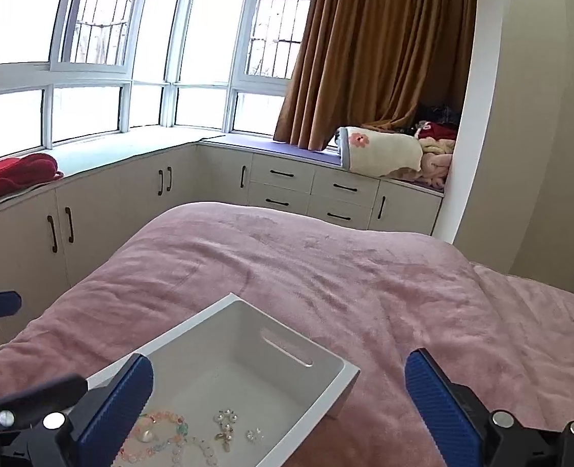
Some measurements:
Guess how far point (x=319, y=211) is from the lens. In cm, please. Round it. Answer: 175 cm.
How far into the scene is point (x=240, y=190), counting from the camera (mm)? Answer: 1803 mm.
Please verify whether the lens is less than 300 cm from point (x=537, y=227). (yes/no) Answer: Yes.
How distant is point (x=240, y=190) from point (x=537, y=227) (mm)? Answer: 1701 mm.
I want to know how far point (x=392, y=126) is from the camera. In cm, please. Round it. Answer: 180 cm.
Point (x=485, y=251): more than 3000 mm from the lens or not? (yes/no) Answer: No.
